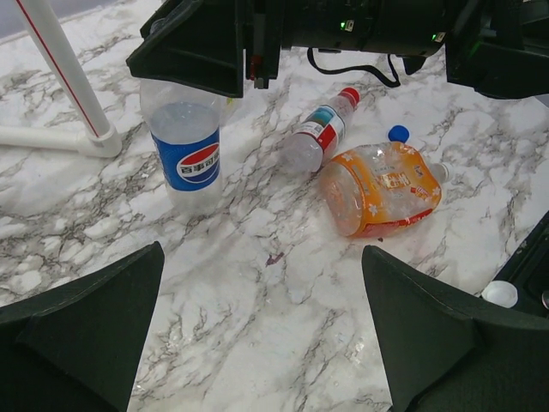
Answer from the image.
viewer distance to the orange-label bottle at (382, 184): 0.43 m
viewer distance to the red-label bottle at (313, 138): 0.42 m
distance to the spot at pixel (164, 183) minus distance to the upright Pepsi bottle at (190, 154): 0.13 m
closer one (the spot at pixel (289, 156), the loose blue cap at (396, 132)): the spot at pixel (289, 156)
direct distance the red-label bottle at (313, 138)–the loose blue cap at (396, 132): 0.17 m
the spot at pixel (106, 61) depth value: 0.50 m
